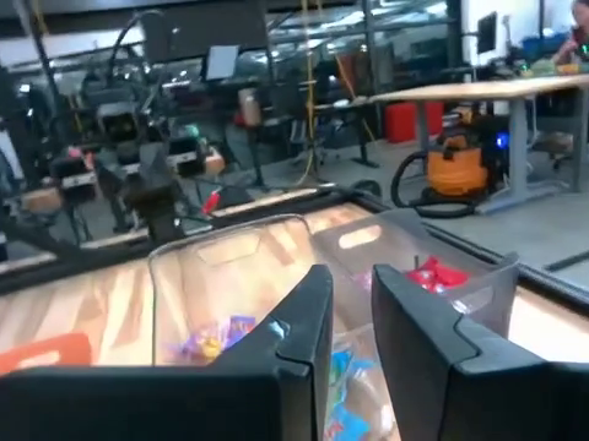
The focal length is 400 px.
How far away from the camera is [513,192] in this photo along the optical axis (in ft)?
9.163

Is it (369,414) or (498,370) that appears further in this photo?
(369,414)

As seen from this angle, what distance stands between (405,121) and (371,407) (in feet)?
16.166

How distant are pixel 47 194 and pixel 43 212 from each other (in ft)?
0.247

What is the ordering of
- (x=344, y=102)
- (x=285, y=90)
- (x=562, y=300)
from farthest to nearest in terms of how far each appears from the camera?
(x=344, y=102) > (x=285, y=90) > (x=562, y=300)

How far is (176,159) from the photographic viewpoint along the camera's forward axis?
1.875ft

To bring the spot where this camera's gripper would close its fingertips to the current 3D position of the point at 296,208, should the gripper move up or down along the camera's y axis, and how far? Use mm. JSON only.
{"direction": "up", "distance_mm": 41}

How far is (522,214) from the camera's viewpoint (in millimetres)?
2634

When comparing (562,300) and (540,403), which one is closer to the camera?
(540,403)

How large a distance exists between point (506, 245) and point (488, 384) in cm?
252.7

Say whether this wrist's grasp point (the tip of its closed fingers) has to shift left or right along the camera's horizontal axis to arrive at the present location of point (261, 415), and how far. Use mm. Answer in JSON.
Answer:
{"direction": "left", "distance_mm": 21}

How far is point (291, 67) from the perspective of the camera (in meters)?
4.282

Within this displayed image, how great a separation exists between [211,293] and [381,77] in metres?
4.643

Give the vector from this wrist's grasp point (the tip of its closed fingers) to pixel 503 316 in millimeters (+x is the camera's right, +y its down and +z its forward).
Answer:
(160, 64, 219)

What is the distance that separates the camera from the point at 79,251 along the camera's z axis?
0.703 m

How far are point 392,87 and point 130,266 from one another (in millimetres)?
4606

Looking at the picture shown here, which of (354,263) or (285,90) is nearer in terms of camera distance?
(354,263)

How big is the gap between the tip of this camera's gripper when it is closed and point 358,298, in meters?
0.234

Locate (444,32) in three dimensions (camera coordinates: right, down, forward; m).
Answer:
(1.857, -2.326, 4.770)

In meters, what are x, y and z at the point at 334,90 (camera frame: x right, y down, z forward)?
(0.456, -1.476, 4.479)

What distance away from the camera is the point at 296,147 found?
4517 millimetres

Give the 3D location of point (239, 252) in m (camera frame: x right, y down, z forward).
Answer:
(-0.089, 0.053, 0.668)

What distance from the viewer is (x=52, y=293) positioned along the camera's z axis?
646 mm

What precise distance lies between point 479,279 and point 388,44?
4929mm

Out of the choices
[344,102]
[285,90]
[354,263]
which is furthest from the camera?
[344,102]

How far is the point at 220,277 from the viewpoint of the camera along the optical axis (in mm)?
592

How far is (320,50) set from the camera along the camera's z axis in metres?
4.373
